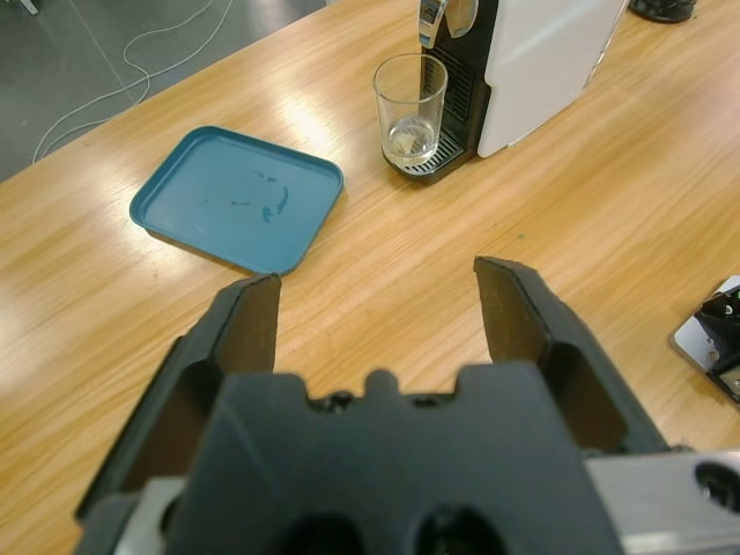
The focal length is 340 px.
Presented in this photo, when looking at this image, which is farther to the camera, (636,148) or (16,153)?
(16,153)

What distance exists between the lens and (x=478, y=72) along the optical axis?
319 mm

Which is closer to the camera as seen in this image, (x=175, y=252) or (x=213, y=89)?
(x=175, y=252)

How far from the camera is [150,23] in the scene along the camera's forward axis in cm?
190.8

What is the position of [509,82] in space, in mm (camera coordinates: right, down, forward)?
(129, -213, 335)

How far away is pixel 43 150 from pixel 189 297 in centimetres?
193.2

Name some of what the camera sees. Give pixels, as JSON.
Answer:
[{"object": "glass", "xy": [411, 106]}]

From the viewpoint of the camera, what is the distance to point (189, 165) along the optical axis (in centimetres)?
45.5

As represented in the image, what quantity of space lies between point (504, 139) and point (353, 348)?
0.308 metres

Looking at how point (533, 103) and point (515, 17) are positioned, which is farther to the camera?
point (533, 103)

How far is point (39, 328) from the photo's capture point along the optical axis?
0.380m

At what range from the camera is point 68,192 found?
0.455 meters

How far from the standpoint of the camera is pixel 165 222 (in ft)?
1.388

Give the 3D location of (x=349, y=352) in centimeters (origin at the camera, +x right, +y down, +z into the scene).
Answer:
(-2.8, 5.3, 34.8)

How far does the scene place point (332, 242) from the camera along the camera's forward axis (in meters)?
0.398

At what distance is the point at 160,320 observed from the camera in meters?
0.375

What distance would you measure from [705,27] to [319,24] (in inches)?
23.96

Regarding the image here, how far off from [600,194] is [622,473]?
440 millimetres
